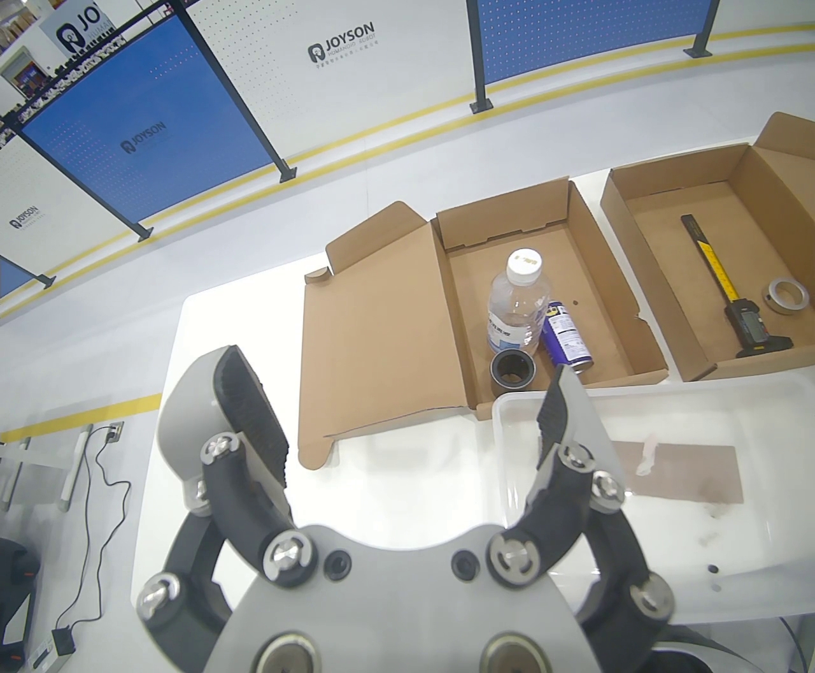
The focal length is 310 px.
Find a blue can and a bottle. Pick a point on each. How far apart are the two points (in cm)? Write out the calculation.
Blue can: pixel (564, 344), depth ≈ 37.1 cm
Bottle: pixel (519, 297), depth ≈ 29.5 cm
Offset in the image plane ≈ 9.6 cm
Depth offset = 37.1 - 29.5 = 7.6 cm
Straight-line distance = √(offset in the image plane² + depth offset²) = √(9.6² + 7.6²) = 12.2 cm
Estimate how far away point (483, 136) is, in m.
1.88
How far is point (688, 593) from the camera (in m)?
0.28
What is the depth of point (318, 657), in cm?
4.8
